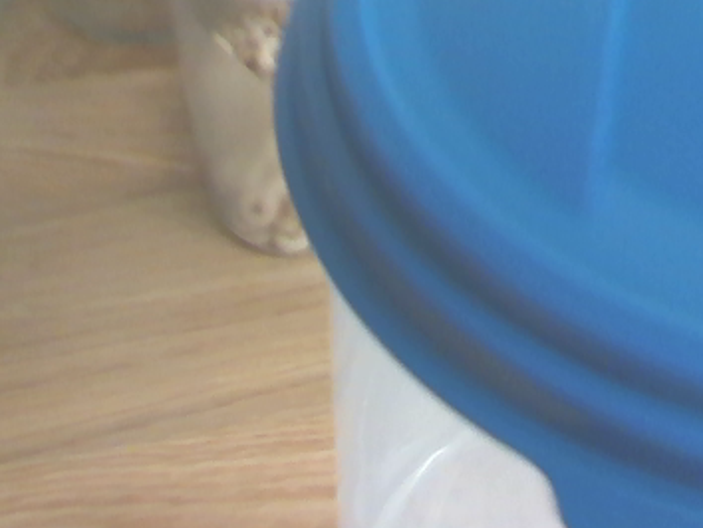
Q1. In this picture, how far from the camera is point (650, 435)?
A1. 12.9 cm

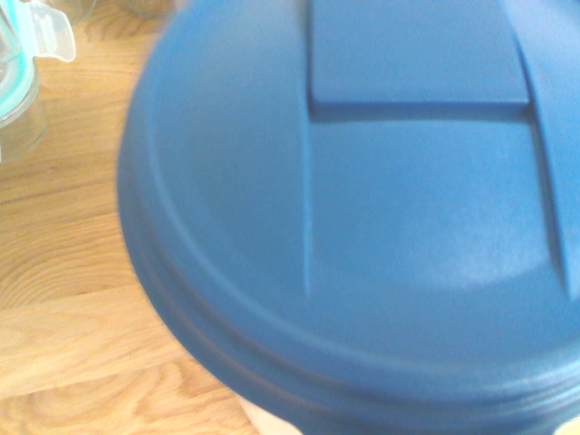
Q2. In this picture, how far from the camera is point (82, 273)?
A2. 32.7 cm

